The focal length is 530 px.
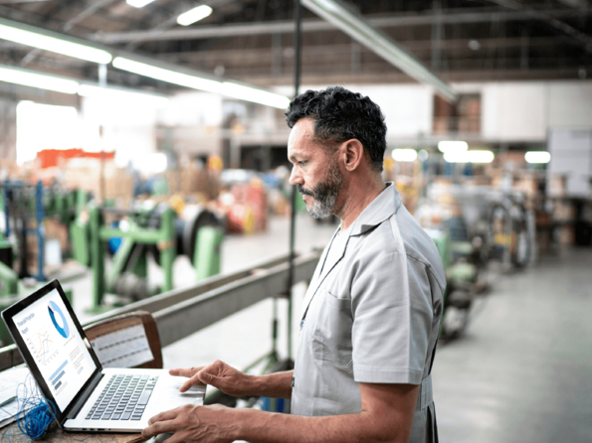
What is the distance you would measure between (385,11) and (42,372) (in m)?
17.4

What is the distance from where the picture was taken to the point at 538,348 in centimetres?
550

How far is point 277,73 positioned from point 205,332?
1613cm

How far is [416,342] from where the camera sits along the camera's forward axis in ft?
3.85

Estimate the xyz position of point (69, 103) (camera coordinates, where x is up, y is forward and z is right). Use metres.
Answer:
(4.05, 18.34, -7.79)

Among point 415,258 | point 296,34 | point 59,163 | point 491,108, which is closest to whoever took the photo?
point 415,258

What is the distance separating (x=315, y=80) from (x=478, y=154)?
21.4ft

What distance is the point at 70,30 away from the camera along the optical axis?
597 inches

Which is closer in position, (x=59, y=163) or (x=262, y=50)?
(x=59, y=163)

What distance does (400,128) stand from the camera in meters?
19.2

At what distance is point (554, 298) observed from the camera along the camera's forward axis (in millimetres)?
7650

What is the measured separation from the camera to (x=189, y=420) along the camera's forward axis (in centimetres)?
122

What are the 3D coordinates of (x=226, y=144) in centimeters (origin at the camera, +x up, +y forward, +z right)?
(338, 2326, -305)

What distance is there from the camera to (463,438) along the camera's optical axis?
3.59 metres

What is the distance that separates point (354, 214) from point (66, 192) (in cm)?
845

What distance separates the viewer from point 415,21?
13762 mm

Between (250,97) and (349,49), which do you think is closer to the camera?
(250,97)

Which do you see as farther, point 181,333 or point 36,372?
point 181,333

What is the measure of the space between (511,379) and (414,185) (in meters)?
9.74

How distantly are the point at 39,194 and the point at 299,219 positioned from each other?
11.2m

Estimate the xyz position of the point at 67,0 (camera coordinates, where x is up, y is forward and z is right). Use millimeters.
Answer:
(5809, 14001, -6003)

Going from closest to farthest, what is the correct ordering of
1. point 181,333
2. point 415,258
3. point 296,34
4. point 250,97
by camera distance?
point 415,258 → point 181,333 → point 296,34 → point 250,97

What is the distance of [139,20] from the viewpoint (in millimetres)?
15666
